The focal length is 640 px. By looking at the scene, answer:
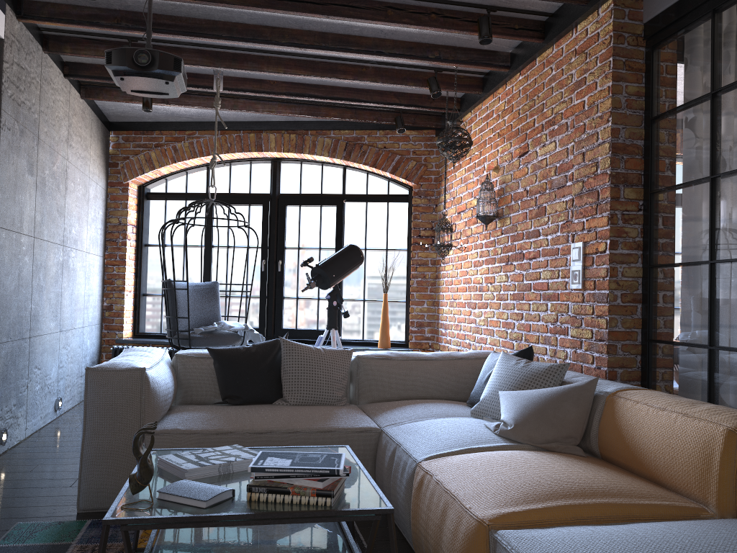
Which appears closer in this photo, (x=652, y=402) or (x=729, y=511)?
(x=729, y=511)

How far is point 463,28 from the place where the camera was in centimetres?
382

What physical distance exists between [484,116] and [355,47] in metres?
1.30

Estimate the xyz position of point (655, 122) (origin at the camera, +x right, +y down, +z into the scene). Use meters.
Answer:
(1.45, -0.80, 3.24)

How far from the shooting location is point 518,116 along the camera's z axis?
173 inches

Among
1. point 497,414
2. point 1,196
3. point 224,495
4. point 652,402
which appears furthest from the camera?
point 1,196

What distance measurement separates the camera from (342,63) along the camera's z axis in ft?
15.5

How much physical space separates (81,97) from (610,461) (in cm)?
492

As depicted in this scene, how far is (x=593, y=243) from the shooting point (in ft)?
11.2

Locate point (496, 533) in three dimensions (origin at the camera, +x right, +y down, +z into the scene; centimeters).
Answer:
(36, 71, 178)

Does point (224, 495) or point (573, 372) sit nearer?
point (224, 495)

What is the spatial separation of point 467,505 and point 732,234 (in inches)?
66.4

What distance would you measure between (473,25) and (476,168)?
58.3 inches

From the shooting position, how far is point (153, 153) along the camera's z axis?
6431mm

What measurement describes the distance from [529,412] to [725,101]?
1591mm

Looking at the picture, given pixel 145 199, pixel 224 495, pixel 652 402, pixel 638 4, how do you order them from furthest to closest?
pixel 145 199 > pixel 638 4 > pixel 652 402 > pixel 224 495

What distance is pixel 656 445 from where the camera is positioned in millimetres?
2239

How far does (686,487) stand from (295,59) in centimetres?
378

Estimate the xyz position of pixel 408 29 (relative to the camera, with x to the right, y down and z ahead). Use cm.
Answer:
(26, -162, 412)

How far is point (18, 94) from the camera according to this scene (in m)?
3.89

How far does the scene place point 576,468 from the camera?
2228 mm

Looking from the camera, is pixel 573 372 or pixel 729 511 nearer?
pixel 729 511

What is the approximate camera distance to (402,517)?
256 centimetres
